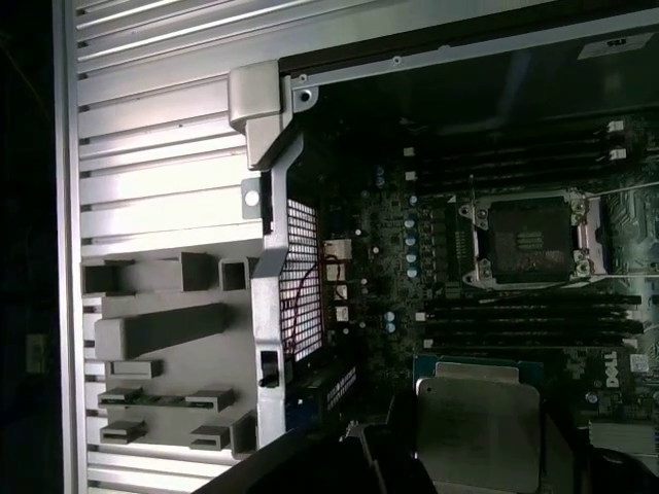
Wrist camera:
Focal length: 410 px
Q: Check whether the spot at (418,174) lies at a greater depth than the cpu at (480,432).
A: Yes
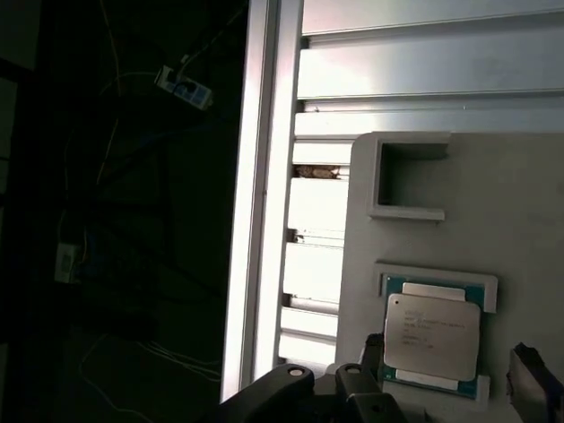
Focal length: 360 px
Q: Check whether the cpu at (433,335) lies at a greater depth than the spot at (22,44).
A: No
